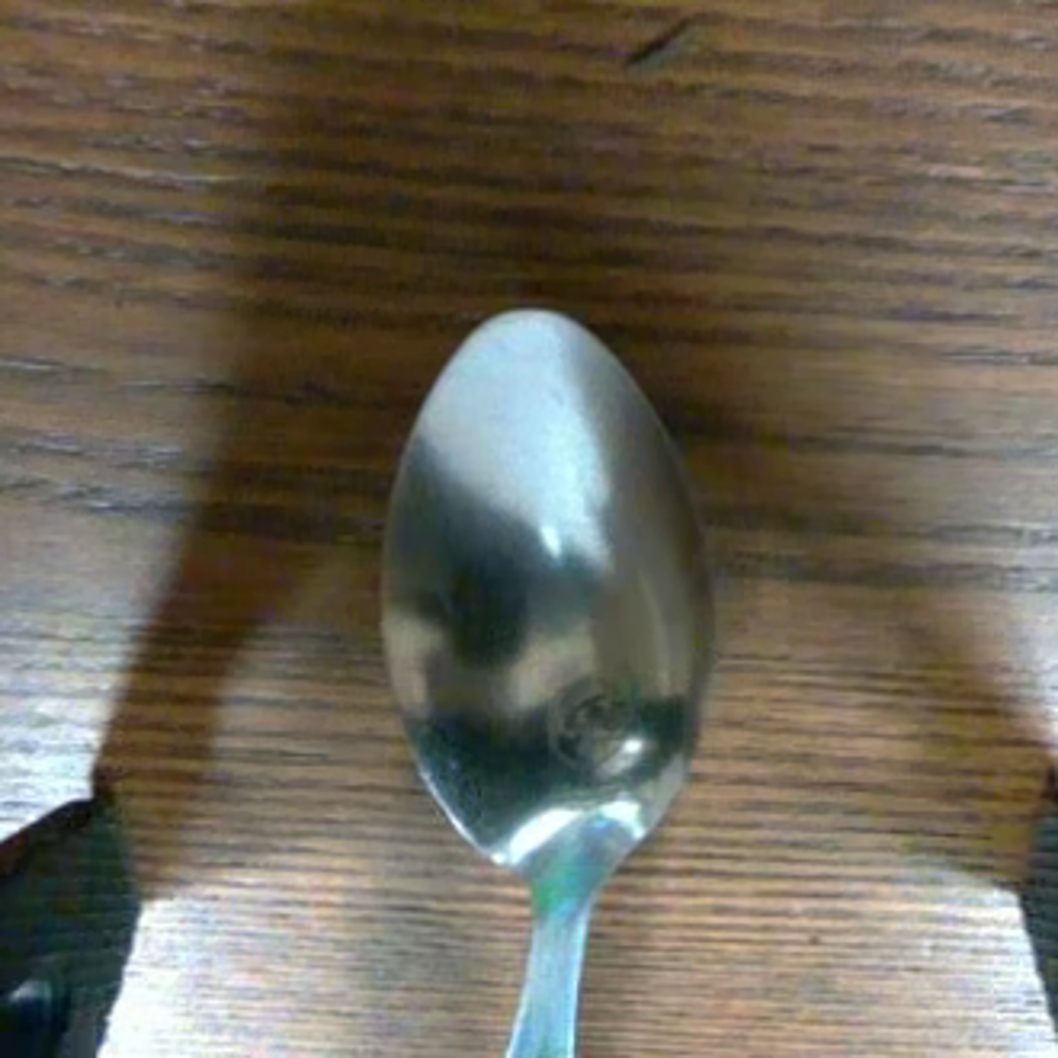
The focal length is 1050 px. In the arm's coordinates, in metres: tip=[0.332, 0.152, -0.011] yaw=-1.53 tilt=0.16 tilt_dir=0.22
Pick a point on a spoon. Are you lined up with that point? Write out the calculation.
Spoon: at (543, 642)
Spot straight below the gripper: (578, 851)
Gap right in the picture: about -0.002 m
Gap up in the picture: about 0.027 m
Picture right, in the arm's axes = (cos(yaw), sin(yaw)) = (cos(-1.53), sin(-1.53)) = (0.041, -0.999)
Picture up, in the arm's axes = (-sin(yaw), cos(yaw)) = (0.999, 0.041)
Move = gap right * picture right + gap up * picture up = -0.002 * (0.041, -0.999) + 0.027 * (0.999, 0.041) = (0.027, 0.003) m
Goal = tip + move = (0.332, 0.152) + (0.027, 0.003) = (0.359, 0.155) m
Distance to move = sqrt(0.027^2 + 0.003^2) = 0.027 m
Lined up (within 0.02 m)? 0.027 >= 0.02, so no
